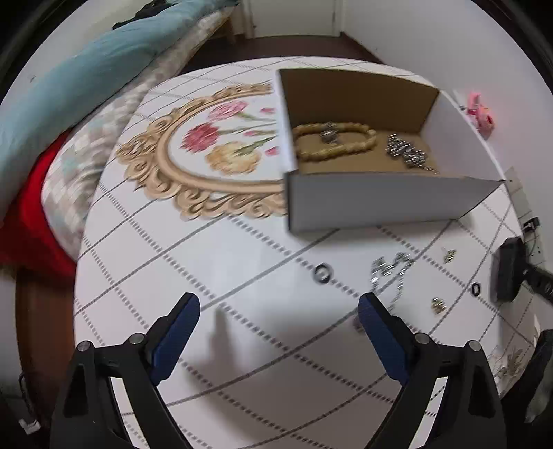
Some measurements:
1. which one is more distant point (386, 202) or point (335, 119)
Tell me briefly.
Point (335, 119) is farther.
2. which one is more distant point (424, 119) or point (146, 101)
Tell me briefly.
Point (146, 101) is farther.
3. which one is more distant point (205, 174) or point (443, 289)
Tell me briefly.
Point (205, 174) is farther.
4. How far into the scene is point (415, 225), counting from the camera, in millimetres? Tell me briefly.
Approximately 156 millimeters.
